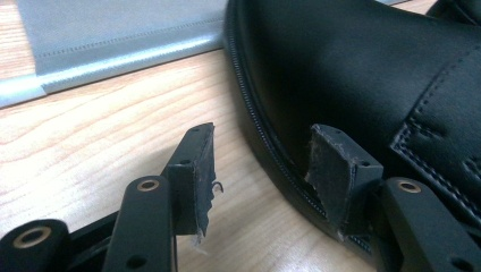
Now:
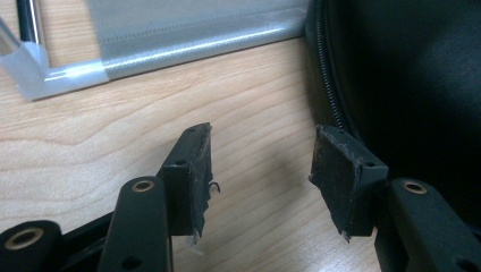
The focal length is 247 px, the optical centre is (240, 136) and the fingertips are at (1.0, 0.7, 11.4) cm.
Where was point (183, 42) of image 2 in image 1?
[120, 54]
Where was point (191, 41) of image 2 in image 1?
[127, 53]
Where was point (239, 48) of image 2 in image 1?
[175, 58]
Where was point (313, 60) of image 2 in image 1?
[234, 71]
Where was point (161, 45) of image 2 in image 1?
[98, 58]
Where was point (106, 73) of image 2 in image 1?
[41, 87]
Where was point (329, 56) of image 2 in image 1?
[244, 69]
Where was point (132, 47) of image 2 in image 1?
[69, 60]
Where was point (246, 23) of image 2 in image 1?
[182, 34]
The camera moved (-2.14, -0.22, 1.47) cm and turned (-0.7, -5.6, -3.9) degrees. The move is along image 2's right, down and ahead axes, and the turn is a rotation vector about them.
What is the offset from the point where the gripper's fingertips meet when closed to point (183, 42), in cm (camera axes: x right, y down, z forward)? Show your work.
Same point in image 1: (120, 54)
Lens distortion: small
Corrected for the turn = (120, 54) rotated by (0.7, 5.6, 3.9) degrees = (154, 47)
Disparity in x = 154 - 183 = -29 px
Pixels from centre = 154 - 240 = -86 px
Depth = (focal length · move right - pixels from centre · move ahead) / disparity = (247 · (-2.14) - (-86) · 1.47) / (-29) = (-528.58 - (-126.42)) / (-29) = -402.16 / (-29) = 13.9 cm
Right of the camera = (x - centre x) · depth / focal length = (183 - 240) · 13.9 / 247 = -3.2 cm
Down from the camera = (y - centre y) · depth / focal length = (42 - 136) · 13.9 / 247 = -5.3 cm
Offset = (right, down, depth) - fingertips = (-3.2, -5.3, 13.9) - (1.0, 0.7, 11.4) = (-4.2, -6.0, 2.5) cm
If I closed now, would that point be between the fingertips? no
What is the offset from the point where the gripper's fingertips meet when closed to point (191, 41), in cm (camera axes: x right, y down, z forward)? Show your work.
Same point in image 1: (127, 53)
Lens distortion: small
Corrected for the turn = (127, 53) rotated by (0.7, 5.6, 3.9) degrees = (160, 46)
Disparity in x = 160 - 191 = -31 px
Pixels from centre = 160 - 240 = -80 px
Depth = (focal length · move right - pixels from centre · move ahead) / disparity = (247 · (-2.14) - (-80) · 1.47) / (-31) = (-528.58 - (-117.6)) / (-31) = -410.98 / (-31) = 13.3 cm
Right of the camera = (x - centre x) · depth / focal length = (191 - 240) · 13.3 / 247 = -2.6 cm
Down from the camera = (y - centre y) · depth / focal length = (41 - 136) · 13.3 / 247 = -5.1 cm
Offset = (right, down, depth) - fingertips = (-2.6, -5.1, 13.3) - (1.0, 0.7, 11.4) = (-3.6, -5.8, 1.9) cm
If I closed now, would that point be between the fingertips? no
